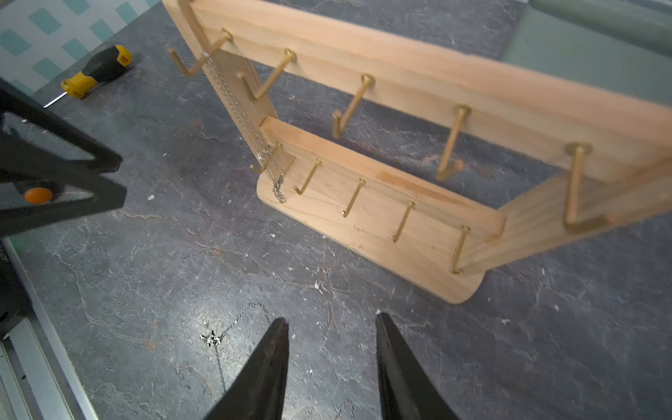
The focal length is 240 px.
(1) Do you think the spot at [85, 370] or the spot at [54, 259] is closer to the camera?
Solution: Looking at the spot at [85, 370] and the spot at [54, 259], the camera sits closer to the spot at [85, 370].
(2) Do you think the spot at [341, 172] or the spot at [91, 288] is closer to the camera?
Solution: Looking at the spot at [341, 172] and the spot at [91, 288], the camera sits closer to the spot at [341, 172].
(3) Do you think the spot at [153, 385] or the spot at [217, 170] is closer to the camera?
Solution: Looking at the spot at [153, 385] and the spot at [217, 170], the camera sits closer to the spot at [153, 385].
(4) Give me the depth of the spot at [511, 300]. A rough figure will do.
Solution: The distance from the camera to the spot at [511, 300] is 225 millimeters.
